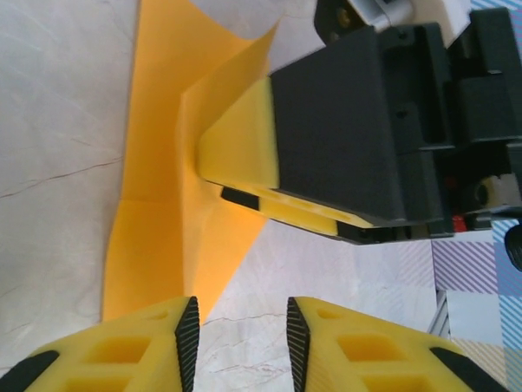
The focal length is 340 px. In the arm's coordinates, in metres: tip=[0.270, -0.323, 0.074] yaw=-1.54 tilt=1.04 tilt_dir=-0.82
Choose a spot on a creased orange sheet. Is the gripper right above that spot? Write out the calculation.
Creased orange sheet: pixel (153, 202)
Going straight down, the gripper lands at: (126, 294)
Error right in the picture ~ 0.010 m
Error up in the picture ~ 0.035 m
Picture right, in the arm's axes = (cos(yaw), sin(yaw)) = (cos(-1.54), sin(-1.54)) = (0.031, -1.000)
Picture up, in the arm's axes = (-sin(yaw), cos(yaw)) = (1.000, 0.031)
Move = error right * picture right + error up * picture up = 0.010 * (0.031, -1.000) + 0.035 * (1.000, 0.031) = (0.035, -0.009) m
Goal = tip + move = (0.270, -0.323) + (0.035, -0.009) = (0.305, -0.332) m
Distance to move = sqrt(0.035**2 + (-0.009)**2) = 0.036 m
Lined up (within 0.02 m)? 0.036 >= 0.02, so no
